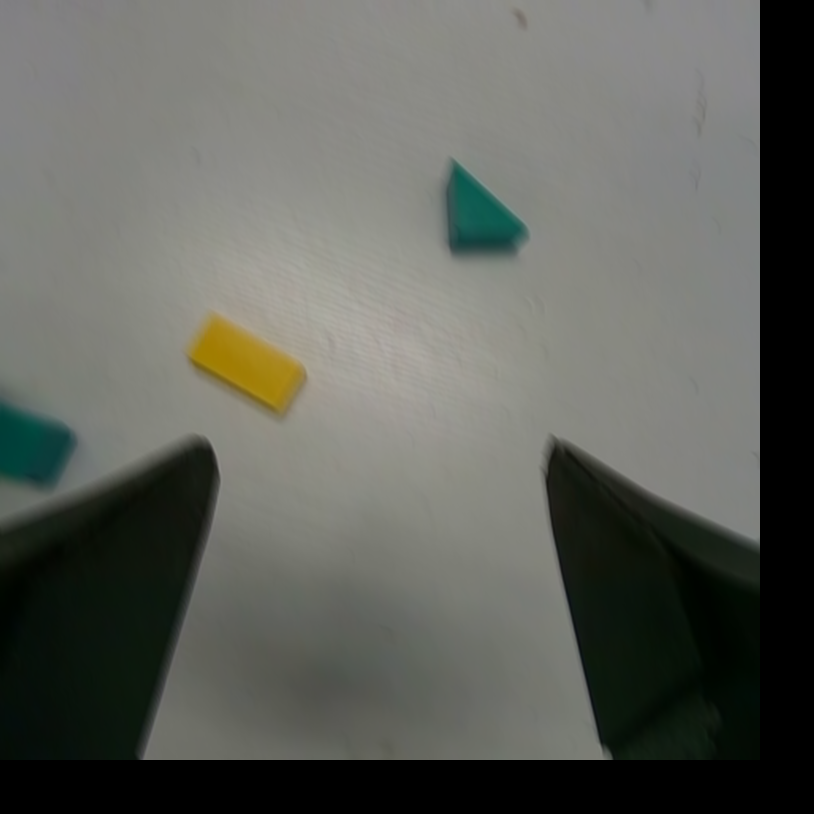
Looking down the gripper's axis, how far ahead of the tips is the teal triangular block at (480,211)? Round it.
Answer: Close to 17 cm.
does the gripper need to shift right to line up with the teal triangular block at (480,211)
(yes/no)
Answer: Yes
